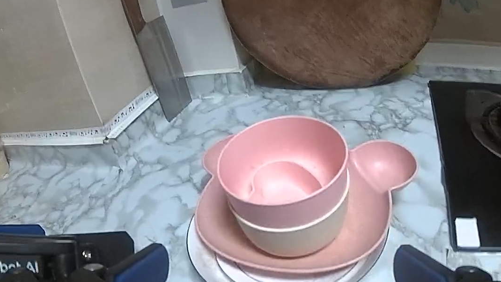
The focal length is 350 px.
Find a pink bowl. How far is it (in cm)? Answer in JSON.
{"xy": [281, 173], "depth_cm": 33.3}
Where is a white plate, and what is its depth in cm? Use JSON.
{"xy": [202, 257], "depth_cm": 32.4}
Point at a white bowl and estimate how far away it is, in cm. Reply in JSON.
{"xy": [302, 241], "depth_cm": 28.7}
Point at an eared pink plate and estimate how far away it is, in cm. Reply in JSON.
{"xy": [369, 205], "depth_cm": 33.8}
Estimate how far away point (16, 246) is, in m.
0.106
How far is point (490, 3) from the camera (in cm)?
56.0
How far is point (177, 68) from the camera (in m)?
0.666
